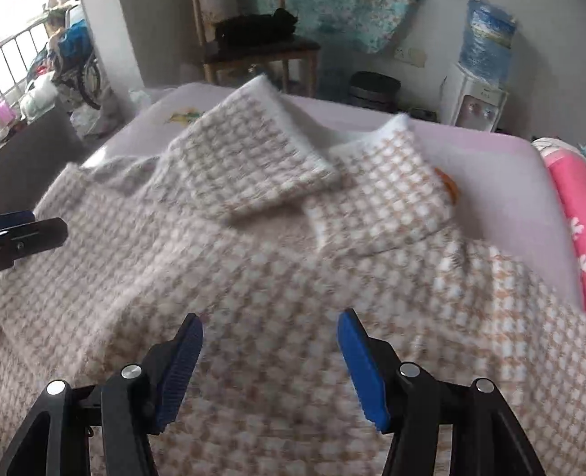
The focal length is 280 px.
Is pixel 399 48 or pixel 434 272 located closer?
pixel 434 272

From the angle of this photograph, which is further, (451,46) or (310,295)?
(451,46)

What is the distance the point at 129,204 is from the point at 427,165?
234 millimetres

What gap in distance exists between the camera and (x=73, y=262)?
164mm

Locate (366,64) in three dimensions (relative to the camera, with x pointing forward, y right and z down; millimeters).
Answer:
(1231, 414, -931)

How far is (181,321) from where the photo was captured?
13.1cm

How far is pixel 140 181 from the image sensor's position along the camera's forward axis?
0.212m

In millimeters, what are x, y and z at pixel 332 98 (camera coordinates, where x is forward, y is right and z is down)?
(1318, 218, -735)

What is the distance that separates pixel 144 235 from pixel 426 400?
195 millimetres

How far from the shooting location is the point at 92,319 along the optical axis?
0.132 m

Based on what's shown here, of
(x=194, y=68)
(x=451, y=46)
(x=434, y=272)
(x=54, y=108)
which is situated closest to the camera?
(x=434, y=272)

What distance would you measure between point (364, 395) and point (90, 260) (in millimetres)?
201

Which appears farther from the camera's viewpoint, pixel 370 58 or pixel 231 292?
pixel 370 58

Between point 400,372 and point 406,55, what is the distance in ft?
5.220

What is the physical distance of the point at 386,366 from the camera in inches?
3.02

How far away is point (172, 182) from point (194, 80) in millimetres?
1405

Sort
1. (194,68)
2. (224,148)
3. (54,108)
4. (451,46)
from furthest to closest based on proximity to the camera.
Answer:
(194,68)
(451,46)
(54,108)
(224,148)

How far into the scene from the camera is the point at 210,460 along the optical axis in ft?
0.280

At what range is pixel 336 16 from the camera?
1063mm

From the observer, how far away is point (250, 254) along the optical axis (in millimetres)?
150

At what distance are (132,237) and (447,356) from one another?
0.218 meters

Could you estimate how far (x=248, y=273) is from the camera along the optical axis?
5.74 inches

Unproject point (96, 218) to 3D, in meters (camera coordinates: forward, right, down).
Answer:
(0.189, -0.165, -0.019)
